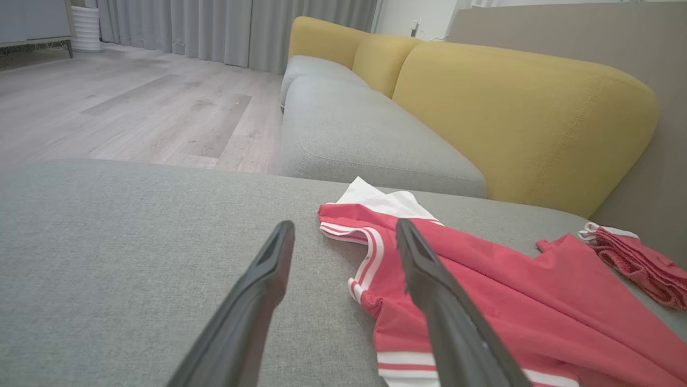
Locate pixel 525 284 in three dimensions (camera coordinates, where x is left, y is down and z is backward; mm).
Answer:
(-184, 80, -259)

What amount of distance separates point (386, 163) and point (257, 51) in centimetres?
335.5

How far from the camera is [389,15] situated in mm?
2652

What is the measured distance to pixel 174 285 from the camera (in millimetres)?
200

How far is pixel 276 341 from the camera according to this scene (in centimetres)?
18.2

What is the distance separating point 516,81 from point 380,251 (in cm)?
80.2

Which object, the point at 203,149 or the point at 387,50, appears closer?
the point at 203,149

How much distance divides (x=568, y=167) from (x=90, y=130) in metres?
1.773

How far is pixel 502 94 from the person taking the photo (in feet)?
2.554

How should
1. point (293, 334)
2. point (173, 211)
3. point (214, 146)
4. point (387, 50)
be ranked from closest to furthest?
point (293, 334), point (173, 211), point (214, 146), point (387, 50)

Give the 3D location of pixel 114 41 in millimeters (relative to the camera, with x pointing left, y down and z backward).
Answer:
(2656, -1899, -2886)

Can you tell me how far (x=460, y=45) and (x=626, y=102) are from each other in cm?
72.0

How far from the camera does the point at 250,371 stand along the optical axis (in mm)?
61

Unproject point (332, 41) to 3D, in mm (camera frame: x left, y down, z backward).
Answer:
(101, -1575, -2489)

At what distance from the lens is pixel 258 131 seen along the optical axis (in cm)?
153.6

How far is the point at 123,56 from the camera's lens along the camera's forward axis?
95.23 inches

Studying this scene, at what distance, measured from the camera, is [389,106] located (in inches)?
45.14

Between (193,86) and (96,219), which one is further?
(193,86)

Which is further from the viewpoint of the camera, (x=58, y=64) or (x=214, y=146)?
(x=58, y=64)

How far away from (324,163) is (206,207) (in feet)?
1.127

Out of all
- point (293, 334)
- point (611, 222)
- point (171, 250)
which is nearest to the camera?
point (293, 334)

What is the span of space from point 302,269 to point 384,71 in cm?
175.1

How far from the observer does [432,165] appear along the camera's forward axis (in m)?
0.679
